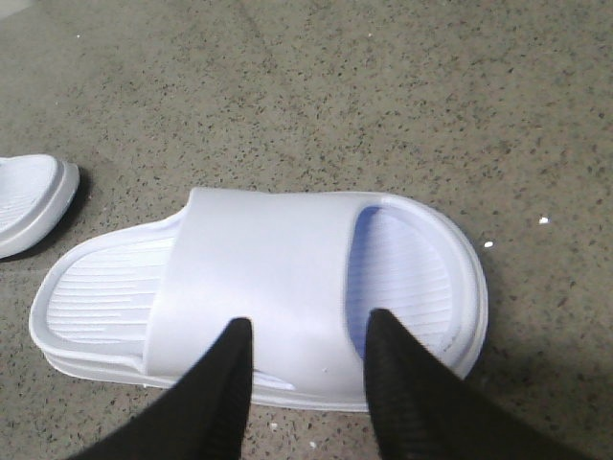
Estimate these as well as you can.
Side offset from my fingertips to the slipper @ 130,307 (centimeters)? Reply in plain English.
To line the gripper up with the slipper @ 130,307, it needs to move 8.9 centimeters to the left.
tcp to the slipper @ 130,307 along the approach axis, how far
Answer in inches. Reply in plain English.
Depth-wise, along the approach, the slipper @ 130,307 lies in front of the fingers by 4.3 inches.
